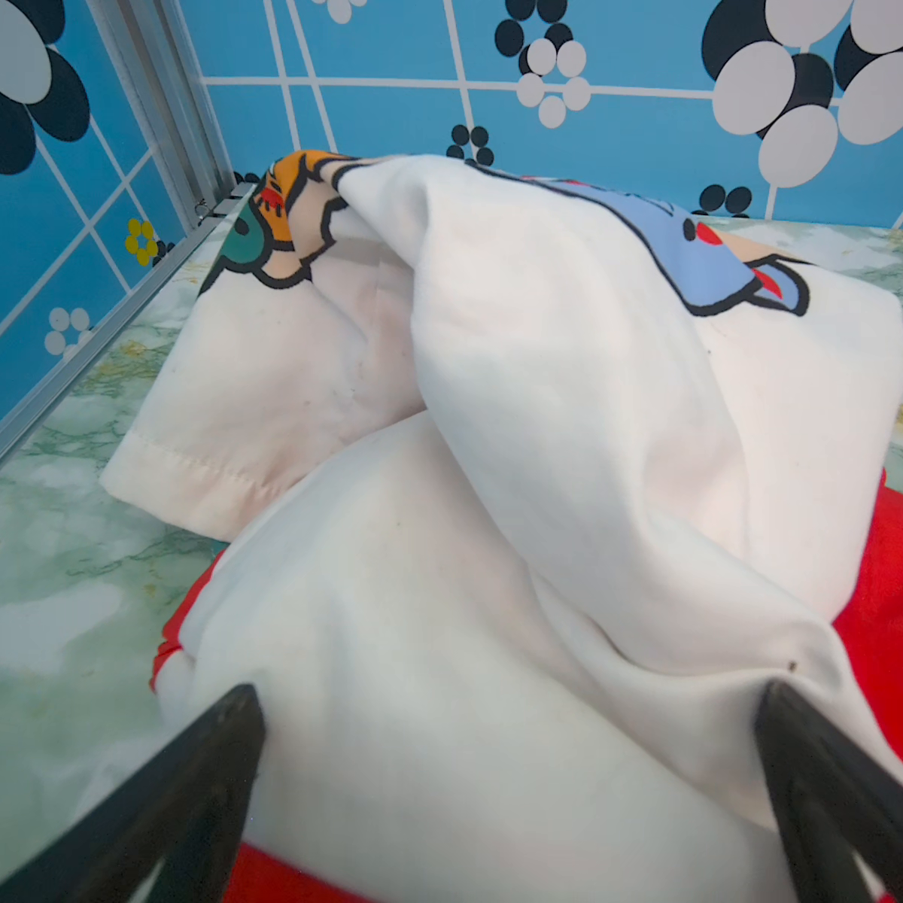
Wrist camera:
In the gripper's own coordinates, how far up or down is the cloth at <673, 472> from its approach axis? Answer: 1.5 in up
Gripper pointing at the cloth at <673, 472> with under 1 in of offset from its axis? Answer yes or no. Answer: No
